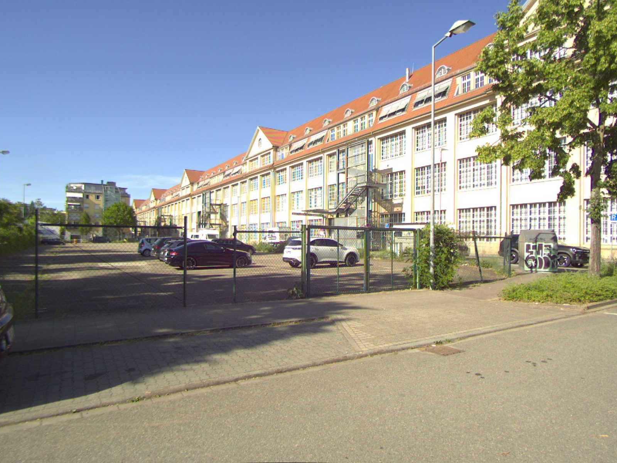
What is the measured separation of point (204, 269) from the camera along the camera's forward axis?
1853cm

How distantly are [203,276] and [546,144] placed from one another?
12236mm

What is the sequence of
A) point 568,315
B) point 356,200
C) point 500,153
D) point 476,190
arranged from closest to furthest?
1. point 568,315
2. point 500,153
3. point 476,190
4. point 356,200

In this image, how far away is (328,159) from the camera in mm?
63098

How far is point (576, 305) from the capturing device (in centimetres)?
900

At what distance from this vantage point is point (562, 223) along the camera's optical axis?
33229mm

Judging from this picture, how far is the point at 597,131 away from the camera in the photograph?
11.1 metres

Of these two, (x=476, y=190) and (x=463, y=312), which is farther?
(x=476, y=190)

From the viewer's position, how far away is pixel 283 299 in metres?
8.65

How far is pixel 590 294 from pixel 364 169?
121 ft

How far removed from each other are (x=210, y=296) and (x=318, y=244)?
36.7ft

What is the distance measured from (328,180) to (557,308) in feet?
179

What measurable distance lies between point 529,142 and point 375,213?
42.0 m

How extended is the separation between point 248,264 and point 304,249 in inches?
499

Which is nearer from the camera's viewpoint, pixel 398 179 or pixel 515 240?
pixel 515 240

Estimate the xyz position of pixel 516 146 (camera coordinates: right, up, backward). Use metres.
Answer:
(5.82, 2.30, -10.99)

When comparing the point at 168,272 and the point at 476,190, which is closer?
the point at 168,272

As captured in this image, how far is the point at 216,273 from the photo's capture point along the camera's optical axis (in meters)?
16.3

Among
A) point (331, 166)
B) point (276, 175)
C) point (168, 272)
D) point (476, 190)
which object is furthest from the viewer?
point (276, 175)

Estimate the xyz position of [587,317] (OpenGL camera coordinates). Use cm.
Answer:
(552, -164, -781)

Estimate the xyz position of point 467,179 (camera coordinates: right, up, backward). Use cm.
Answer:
(1705, 529, -4171)

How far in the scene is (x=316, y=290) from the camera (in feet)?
36.0

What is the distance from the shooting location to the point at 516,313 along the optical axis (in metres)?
8.11
